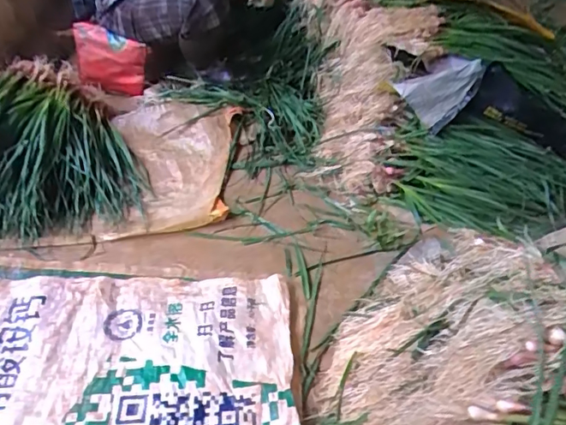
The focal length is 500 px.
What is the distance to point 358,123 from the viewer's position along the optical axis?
4.061ft

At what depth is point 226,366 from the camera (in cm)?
86.9

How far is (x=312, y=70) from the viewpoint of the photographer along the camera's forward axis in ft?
4.495

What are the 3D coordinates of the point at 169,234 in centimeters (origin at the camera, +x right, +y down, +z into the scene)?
(-26.0, 5.0, 114.8)

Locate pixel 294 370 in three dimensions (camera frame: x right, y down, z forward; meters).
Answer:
(0.021, 0.270, 0.862)

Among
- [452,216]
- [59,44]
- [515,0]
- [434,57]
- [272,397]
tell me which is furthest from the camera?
[59,44]

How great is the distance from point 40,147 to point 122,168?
7.50 inches

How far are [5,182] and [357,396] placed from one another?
38.18 inches

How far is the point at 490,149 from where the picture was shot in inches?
46.61

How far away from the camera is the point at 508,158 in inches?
46.59

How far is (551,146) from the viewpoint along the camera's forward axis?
1.236 meters

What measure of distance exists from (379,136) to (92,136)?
27.39 inches

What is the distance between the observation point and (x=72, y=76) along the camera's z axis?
1.547 m

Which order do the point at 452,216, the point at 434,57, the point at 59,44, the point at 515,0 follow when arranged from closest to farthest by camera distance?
the point at 434,57 → the point at 452,216 → the point at 515,0 → the point at 59,44

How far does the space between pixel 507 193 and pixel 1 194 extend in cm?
121.5

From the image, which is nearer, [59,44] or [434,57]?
[434,57]

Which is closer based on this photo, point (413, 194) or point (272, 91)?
point (413, 194)

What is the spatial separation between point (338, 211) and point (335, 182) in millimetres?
73

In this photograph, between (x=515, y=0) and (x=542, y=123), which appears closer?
(x=542, y=123)

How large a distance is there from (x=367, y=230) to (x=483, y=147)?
1.105 feet

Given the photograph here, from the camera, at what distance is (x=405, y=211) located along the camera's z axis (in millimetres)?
1193

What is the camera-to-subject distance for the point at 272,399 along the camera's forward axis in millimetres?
828

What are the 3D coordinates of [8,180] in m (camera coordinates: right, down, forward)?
(-0.662, -0.077, 1.216)
